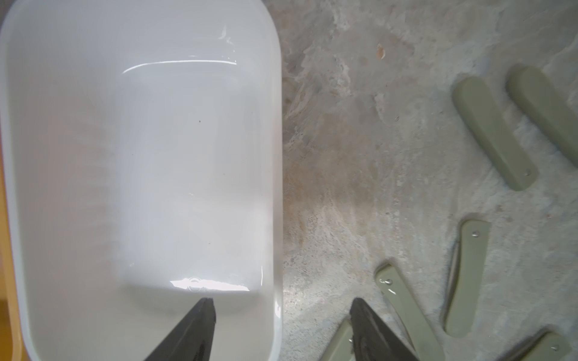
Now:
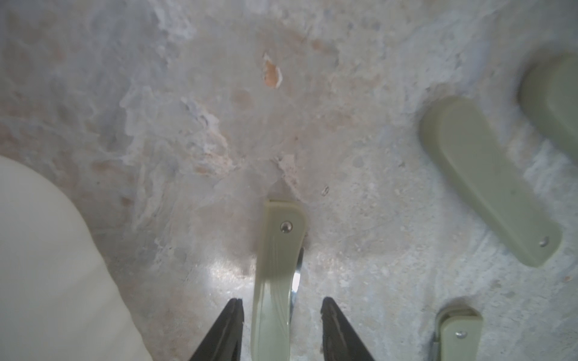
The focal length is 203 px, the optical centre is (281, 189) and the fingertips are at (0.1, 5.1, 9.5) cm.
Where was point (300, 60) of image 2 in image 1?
[395, 49]
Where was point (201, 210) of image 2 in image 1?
[326, 115]
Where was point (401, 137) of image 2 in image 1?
[442, 96]
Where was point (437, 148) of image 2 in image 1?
[463, 105]
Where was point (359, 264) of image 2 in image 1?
[410, 171]
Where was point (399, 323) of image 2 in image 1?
[432, 225]
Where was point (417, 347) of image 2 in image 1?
[443, 249]
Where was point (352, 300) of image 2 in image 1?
[402, 197]
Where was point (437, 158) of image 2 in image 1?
[462, 112]
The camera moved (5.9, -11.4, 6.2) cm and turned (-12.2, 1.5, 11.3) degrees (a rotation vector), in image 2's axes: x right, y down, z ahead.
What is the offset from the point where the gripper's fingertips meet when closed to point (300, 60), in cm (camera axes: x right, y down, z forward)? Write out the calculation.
Match in image 1: (395, 49)
Lens distortion: small, but non-square pixels can throw off triangulation
Depth: about 8.6 cm
Right of the camera: about 0.8 cm
Down from the camera: about -5.1 cm
Offset = (right, down, depth) - fingertips = (0.8, -5.1, 8.6) - (0.1, 5.1, 9.5) = (0.7, -10.2, -0.9) cm
Between the fingers? no
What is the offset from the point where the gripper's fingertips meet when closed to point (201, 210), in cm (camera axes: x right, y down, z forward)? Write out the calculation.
Match in image 1: (326, 115)
Lens distortion: small
Without the rotation = (326, 115) rotated by (12.2, -1.5, -11.3) degrees = (304, 54)
Parallax in y = 54 - 210 = -156 px
Pixels from centre = 54 - 189 = -135 px
Depth = (focal length * move down - pixels from centre * move ahead) / parallax = (203 * (-11.4) - (-135) * 6.2) / (-156) = (-2314.2 - (-837)) / (-156) = -1477.2 / (-156) = 9.5 cm
Right of the camera = (x - centre x) * depth / focal length = (201 - 281) * 9.5 / 203 = -3.7 cm
Down from the camera = (y - centre y) * depth / focal length = (210 - 189) * 9.5 / 203 = 1.0 cm
Offset = (right, down, depth) - fingertips = (-3.7, 1.0, 9.5) - (0.1, 5.1, 9.5) = (-3.8, -4.1, 0.0) cm
Between the fingers? no
